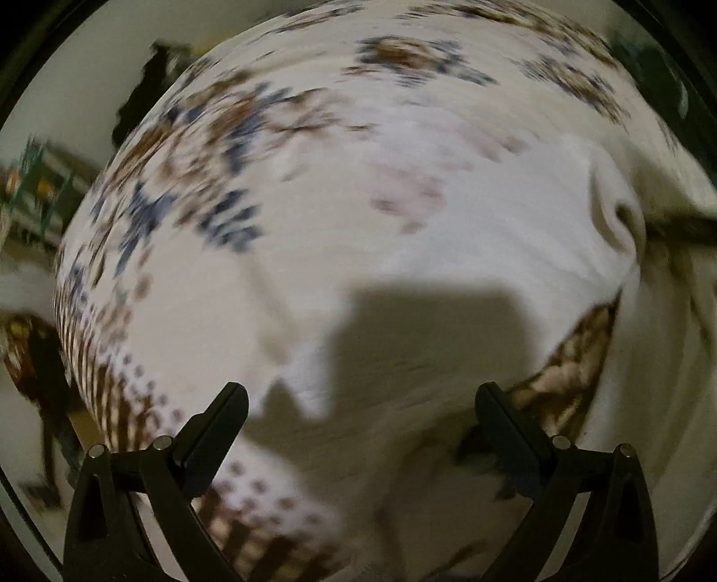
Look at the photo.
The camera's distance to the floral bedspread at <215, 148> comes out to 236 millimeters.
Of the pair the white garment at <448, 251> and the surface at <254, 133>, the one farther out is the surface at <254, 133>.
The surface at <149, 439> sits 152 millimeters from the camera.
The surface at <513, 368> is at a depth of 144 millimeters.
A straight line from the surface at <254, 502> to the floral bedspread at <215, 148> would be 328 millimeters long.
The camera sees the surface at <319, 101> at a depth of 234 millimeters.
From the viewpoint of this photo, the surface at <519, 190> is 177 millimeters away.
